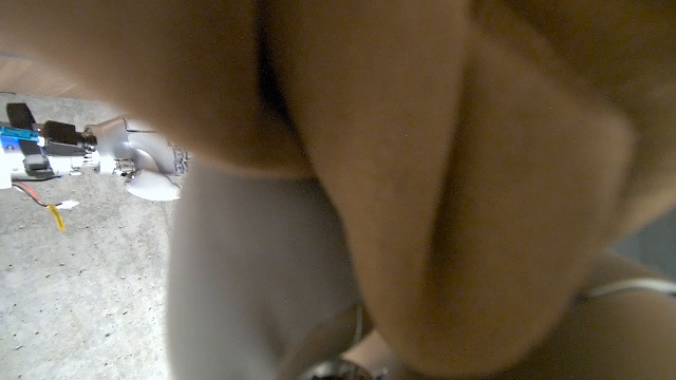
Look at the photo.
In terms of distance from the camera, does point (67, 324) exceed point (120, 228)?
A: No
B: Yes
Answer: A
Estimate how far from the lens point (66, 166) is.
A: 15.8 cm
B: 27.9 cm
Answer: B
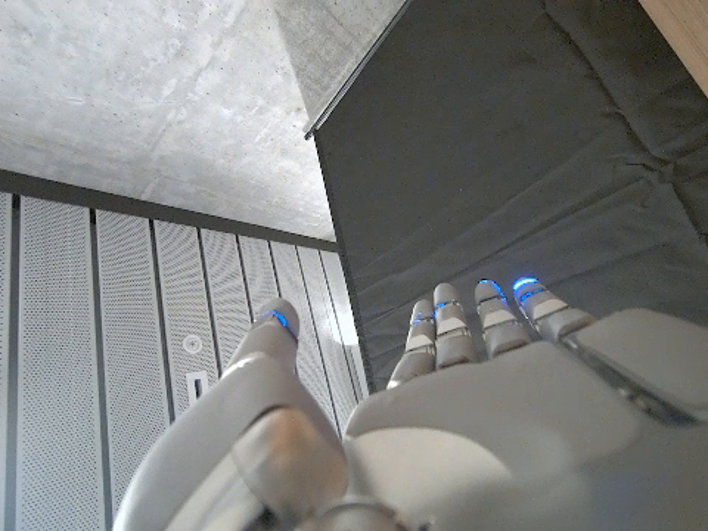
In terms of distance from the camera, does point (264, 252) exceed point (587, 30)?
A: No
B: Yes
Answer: B
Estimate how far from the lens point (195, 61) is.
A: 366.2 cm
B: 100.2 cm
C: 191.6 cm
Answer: B
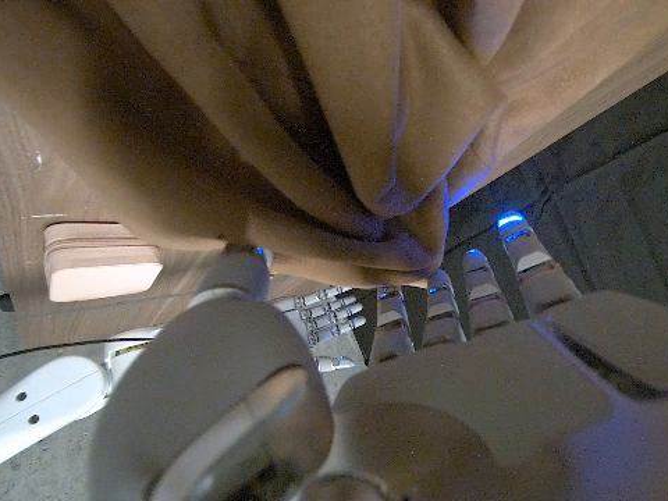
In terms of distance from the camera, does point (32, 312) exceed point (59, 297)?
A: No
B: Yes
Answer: B
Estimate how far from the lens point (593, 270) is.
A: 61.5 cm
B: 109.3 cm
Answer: A
